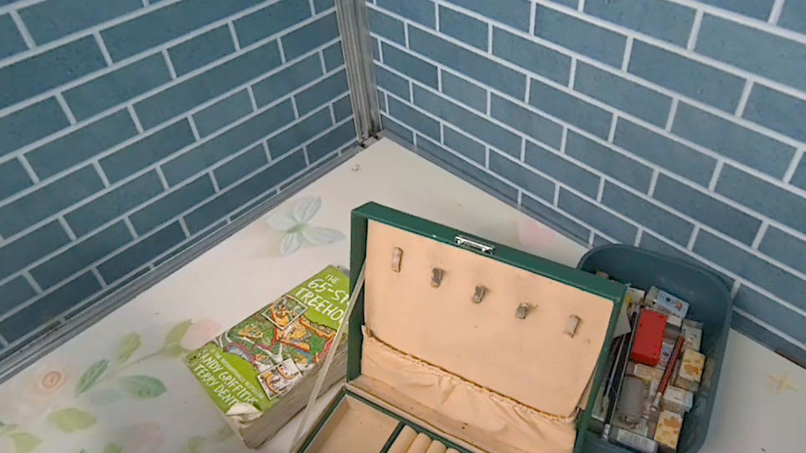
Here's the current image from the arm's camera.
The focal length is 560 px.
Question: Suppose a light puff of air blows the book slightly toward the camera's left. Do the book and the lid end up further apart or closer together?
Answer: further apart

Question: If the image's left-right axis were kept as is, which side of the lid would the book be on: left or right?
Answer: left

